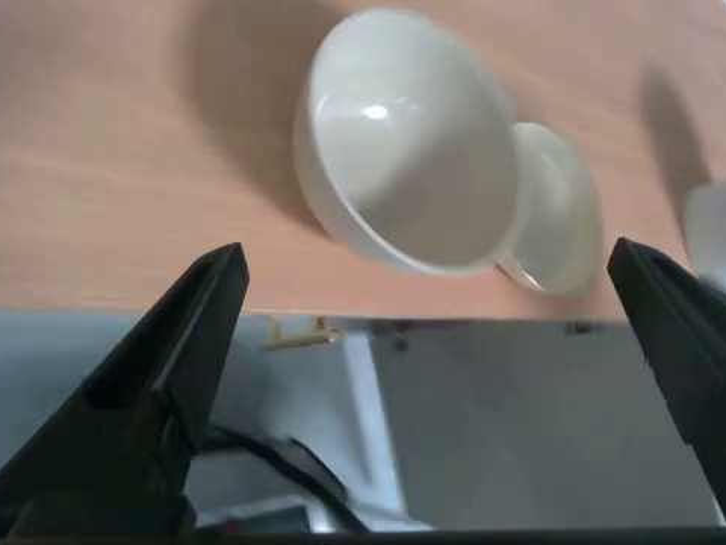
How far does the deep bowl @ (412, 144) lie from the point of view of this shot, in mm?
318
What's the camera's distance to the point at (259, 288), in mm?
247
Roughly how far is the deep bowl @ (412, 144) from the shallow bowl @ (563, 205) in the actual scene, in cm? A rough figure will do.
17
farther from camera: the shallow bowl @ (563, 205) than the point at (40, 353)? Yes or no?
No.
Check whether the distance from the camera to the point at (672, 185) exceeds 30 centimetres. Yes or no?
Yes.
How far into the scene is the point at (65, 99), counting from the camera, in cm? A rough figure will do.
22
